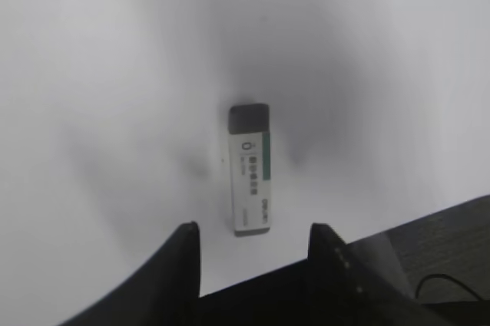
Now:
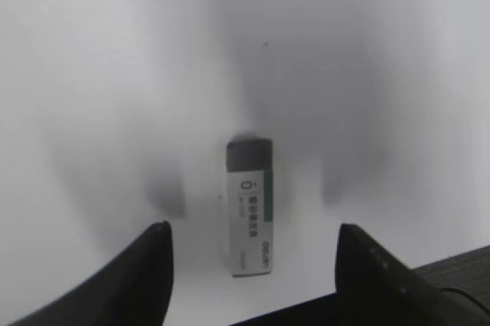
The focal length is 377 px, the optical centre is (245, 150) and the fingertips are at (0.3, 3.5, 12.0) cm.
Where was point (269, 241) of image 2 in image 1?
[268, 198]
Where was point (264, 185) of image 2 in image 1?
[262, 146]
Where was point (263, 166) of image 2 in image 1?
[261, 129]
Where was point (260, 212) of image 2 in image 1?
[259, 172]
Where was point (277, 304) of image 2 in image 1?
[273, 261]
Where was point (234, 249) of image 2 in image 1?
[237, 207]
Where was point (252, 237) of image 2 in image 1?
[252, 195]
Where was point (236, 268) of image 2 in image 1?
[239, 224]
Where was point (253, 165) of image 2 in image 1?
[253, 127]
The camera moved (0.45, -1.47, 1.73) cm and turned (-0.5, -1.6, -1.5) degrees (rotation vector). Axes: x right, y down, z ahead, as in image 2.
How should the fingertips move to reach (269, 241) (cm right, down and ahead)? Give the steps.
In image 1: (268, 198)
Lens distortion: small
With the camera's turn undone = (268, 198) rotated by (0.5, 1.6, 1.5) degrees = (277, 195)
Parallax in y = 195 - 241 = -46 px
Pixels from centre = 195 - 150 = 45 px
Depth = (focal length * move down - pixels from centre * move ahead) / parallax = (377 * (-1.47) - 45 * 1.73) / (-46) = (-554.19 - 77.85) / (-46) = -632.04 / (-46) = 13.7 cm
Right of the camera = (x - centre x) * depth / focal length = (269 - 245) * 13.7 / 377 = 0.9 cm
Down from the camera = (y - centre y) * depth / focal length = (241 - 150) * 13.7 / 377 = 3.3 cm
Offset = (right, down, depth) - fingertips = (0.9, 3.3, 13.7) - (0.3, 3.5, 12.0) = (0.6, -0.2, 1.7) cm
Between the fingers? no
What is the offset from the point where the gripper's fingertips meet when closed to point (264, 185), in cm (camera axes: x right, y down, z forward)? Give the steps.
In image 1: (262, 146)
Lens distortion: small
With the camera's turn undone = (262, 146) rotated by (0.5, 1.6, 1.5) degrees = (273, 143)
Parallax in y = 143 - 185 = -42 px
Pixels from centre = 143 - 150 = -7 px
Depth = (focal length * move down - pixels from centre * move ahead) / parallax = (377 * (-1.47) - (-7) * 1.73) / (-42) = (-554.19 - (-12.11)) / (-42) = -542.08 / (-42) = 12.9 cm
Right of the camera = (x - centre x) * depth / focal length = (264 - 245) * 12.9 / 377 = 0.7 cm
Down from the camera = (y - centre y) * depth / focal length = (185 - 150) * 12.9 / 377 = 1.2 cm
Offset = (right, down, depth) - fingertips = (0.7, 1.2, 12.9) - (0.3, 3.5, 12.0) = (0.4, -2.3, 0.9) cm
Between the fingers? no
